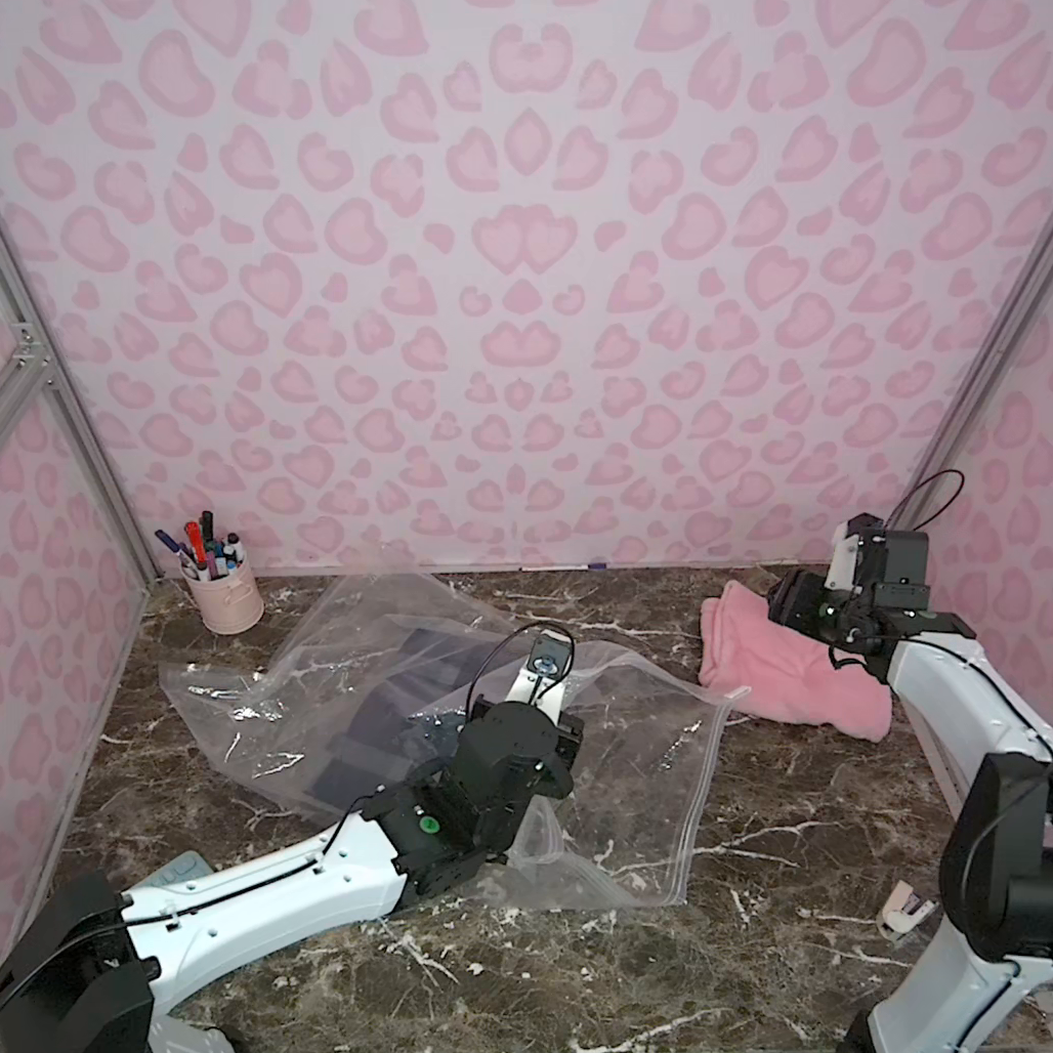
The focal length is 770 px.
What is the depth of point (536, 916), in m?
0.88
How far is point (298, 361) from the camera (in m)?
1.00
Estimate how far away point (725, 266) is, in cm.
91.5
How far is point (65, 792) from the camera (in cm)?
104.2
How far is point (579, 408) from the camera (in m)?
1.06
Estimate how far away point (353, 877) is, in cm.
51.8
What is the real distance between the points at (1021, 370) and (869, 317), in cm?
20.3
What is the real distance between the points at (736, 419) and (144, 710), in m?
0.93
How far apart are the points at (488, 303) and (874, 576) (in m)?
0.56
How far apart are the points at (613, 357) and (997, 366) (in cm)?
48.1
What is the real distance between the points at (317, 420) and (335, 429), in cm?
2.8
